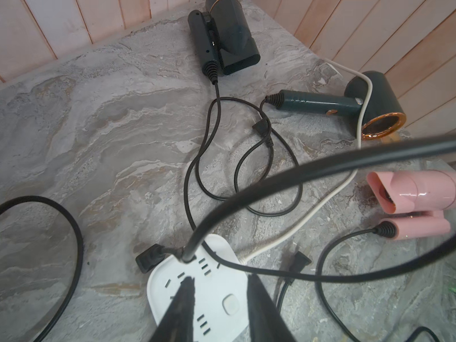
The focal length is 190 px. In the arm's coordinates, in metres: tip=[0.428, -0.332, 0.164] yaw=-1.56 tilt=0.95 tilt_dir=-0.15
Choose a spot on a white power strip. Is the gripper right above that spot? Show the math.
White power strip: pixel (216, 299)
Going straight down, the gripper lands at: (192, 279)
Offset right in the image: about 0.022 m
Offset up in the image: about -0.016 m
Image right, in the arm's axes = (cos(yaw), sin(yaw)) = (cos(-1.56), sin(-1.56)) = (0.011, -1.000)
Image up, in the arm's axes = (-sin(yaw), cos(yaw)) = (1.000, 0.011)
Move = offset right * image right + offset up * image up = 0.022 * (0.011, -1.000) + (-0.016) * (1.000, 0.011) = (-0.016, -0.022) m
New position = tip + move = (0.428, -0.332) + (-0.016, -0.022) = (0.412, -0.354) m
Length of the move = sqrt((-0.016)^2 + (-0.022)^2) = 0.027 m
Lined up (within 0.02 m)? 0.027 >= 0.02, so no
